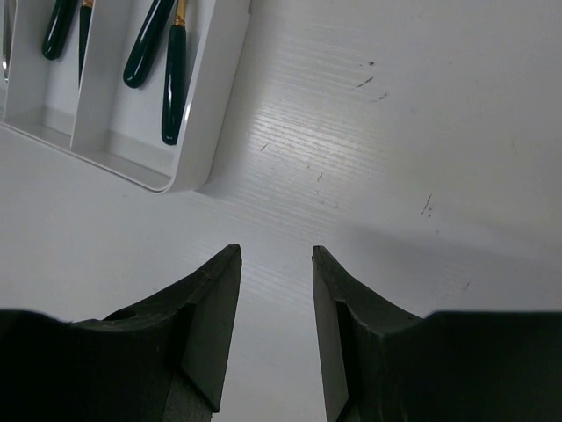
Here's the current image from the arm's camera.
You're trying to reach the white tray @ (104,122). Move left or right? left
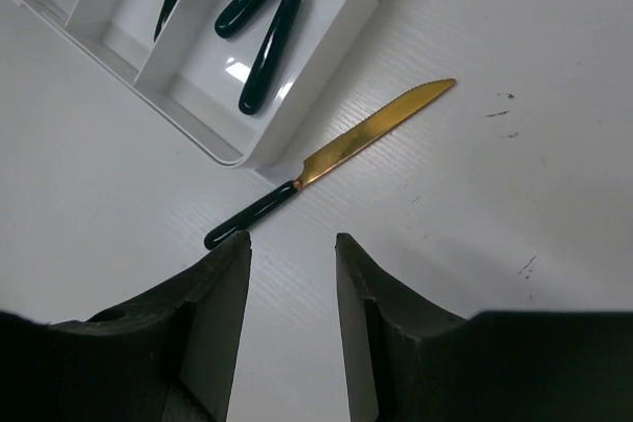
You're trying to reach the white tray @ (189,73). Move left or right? left
